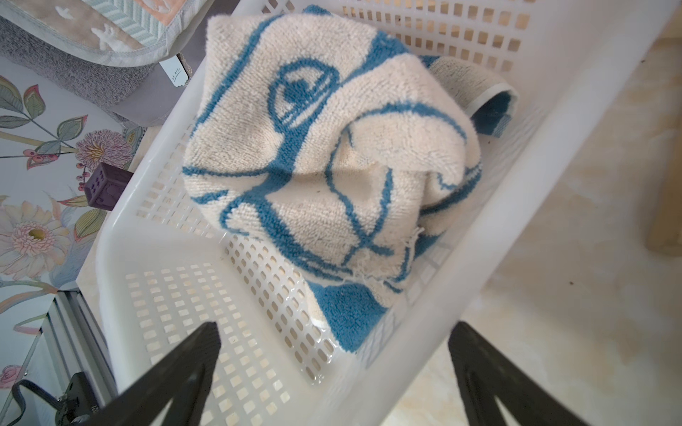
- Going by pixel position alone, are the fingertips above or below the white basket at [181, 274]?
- Below.
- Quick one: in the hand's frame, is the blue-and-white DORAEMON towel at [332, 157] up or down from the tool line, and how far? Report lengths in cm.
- Up by 5 cm.
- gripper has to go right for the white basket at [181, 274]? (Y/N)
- N.
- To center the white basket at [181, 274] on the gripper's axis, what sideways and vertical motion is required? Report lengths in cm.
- Left by 16 cm, then down by 9 cm.
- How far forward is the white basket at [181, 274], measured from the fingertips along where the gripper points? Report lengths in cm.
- 13 cm.
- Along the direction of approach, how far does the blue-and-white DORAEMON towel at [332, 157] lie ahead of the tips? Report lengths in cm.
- 6 cm.
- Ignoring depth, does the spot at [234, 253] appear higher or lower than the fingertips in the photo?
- Higher.
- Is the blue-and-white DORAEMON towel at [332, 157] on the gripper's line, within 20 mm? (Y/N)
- N.
